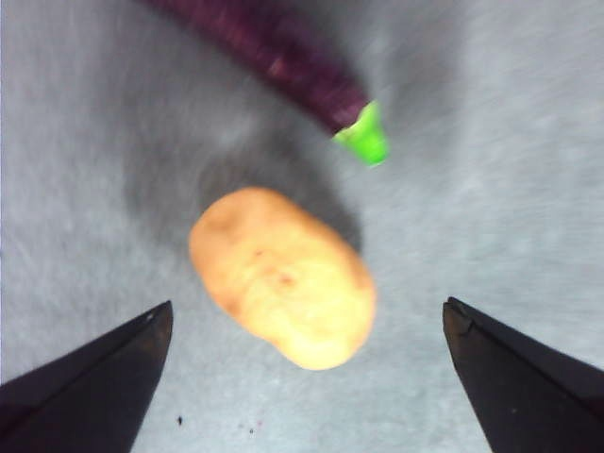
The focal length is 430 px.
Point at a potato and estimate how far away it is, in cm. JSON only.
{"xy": [274, 266], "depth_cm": 17.8}
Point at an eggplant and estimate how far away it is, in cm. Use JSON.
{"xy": [267, 37], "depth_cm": 18.7}
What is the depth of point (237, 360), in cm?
23.9
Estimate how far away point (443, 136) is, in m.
0.242
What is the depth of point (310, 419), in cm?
25.1
